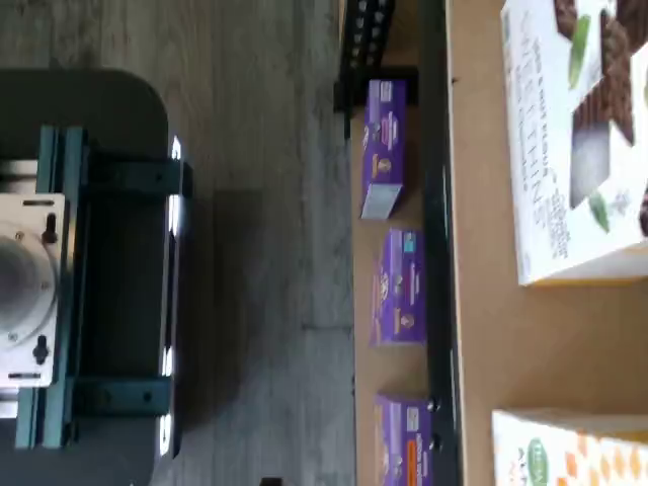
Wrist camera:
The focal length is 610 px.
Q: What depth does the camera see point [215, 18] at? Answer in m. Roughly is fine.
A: 1.11 metres
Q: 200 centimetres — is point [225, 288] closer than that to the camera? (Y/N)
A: Y
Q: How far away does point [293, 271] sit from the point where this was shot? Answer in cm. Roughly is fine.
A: 103 centimetres
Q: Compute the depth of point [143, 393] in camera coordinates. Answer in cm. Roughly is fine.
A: 63 centimetres
